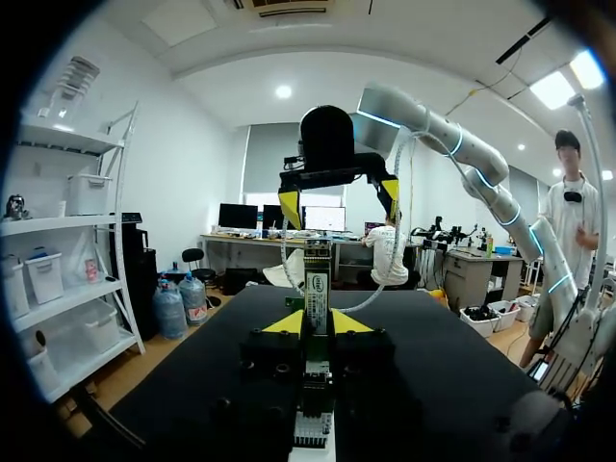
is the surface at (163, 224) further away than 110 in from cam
no
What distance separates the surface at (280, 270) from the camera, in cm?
about 207.9 cm
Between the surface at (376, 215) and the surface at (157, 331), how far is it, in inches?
about 121.6 in
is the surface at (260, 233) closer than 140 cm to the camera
no
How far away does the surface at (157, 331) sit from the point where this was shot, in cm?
about 116.7 cm
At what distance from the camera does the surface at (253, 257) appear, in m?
about 2.923 m
